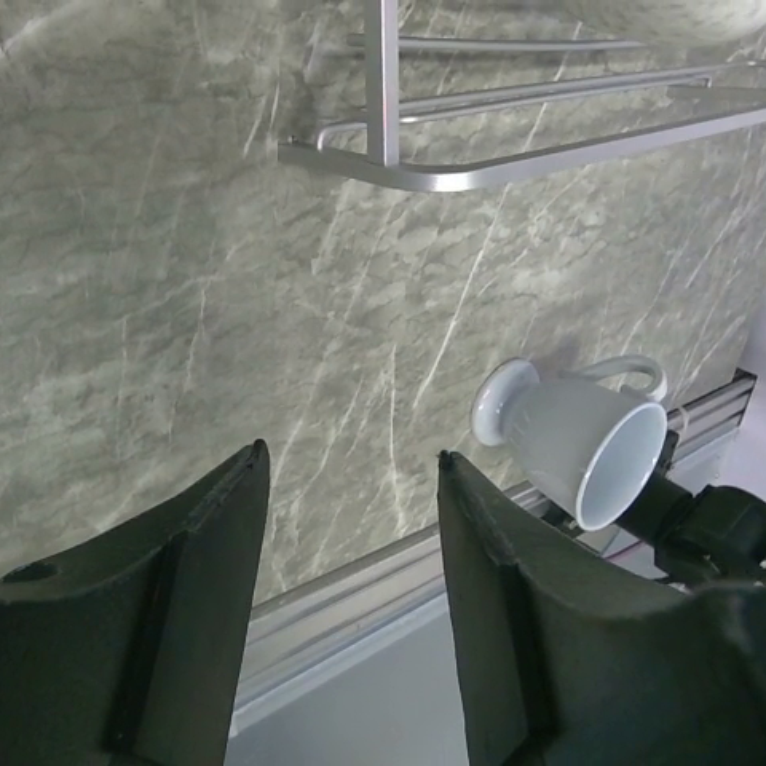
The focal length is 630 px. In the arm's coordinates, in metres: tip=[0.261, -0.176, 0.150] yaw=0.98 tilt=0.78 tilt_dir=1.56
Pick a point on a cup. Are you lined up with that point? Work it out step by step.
Cup: pixel (583, 439)
Where the gripper would land if lowered straight down: (139, 300)
Error right in the picture ≈ 0.203 m
Error up in the picture ≈ -0.103 m
Picture right, in the arm's axes = (cos(yaw), sin(yaw)) = (cos(0.98), sin(0.98)) = (0.557, 0.830)
Picture up, in the arm's axes = (-sin(yaw), cos(yaw)) = (-0.830, 0.557)
Move = error right × picture right + error up × picture up = 0.203 × (0.557, 0.830) + (-0.103) × (-0.830, 0.557) = (0.199, 0.111) m
New position = tip + move = (0.261, -0.176) + (0.199, 0.111) = (0.460, -0.065) m
Distance to move = √(0.199² + 0.111²) = 0.228 m
Lined up (within 0.02 m)? 0.228 ≥ 0.02, so no
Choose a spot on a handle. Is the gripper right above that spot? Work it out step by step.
Handle: pixel (651, 391)
Where the gripper would land if lowered straight down: (139, 300)
Error right in the picture ≈ 0.271 m
Error up in the picture ≈ -0.095 m
Picture right, in the arm's axes = (cos(yaw), sin(yaw)) = (cos(0.98), sin(0.98)) = (0.557, 0.830)
Picture up, in the arm's axes = (-sin(yaw), cos(yaw)) = (-0.830, 0.557)
Move = error right × picture right + error up × picture up = 0.271 × (0.557, 0.830) + (-0.095) × (-0.830, 0.557) = (0.230, 0.172) m
New position = tip + move = (0.261, -0.176) + (0.230, 0.172) = (0.491, -0.004) m
Distance to move = √(0.230² + 0.172²) = 0.287 m
Lined up (within 0.02 m)? 0.287 ≥ 0.02, so no
